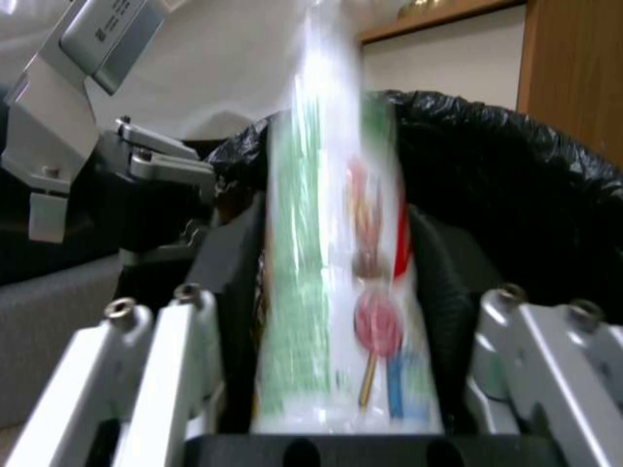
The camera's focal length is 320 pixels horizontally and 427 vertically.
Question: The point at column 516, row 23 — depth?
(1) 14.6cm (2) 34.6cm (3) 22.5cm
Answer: (2) 34.6cm

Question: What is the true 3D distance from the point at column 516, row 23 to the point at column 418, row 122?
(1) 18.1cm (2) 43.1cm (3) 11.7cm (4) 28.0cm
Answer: (4) 28.0cm

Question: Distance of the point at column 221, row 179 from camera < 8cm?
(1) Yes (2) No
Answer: (2) No

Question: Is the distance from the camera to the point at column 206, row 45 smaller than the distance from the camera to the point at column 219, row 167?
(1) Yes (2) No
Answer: (2) No

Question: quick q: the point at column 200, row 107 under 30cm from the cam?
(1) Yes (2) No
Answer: (2) No

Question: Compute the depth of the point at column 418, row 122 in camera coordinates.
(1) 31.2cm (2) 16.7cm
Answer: (2) 16.7cm

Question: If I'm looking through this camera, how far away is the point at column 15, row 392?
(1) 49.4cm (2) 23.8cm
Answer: (1) 49.4cm

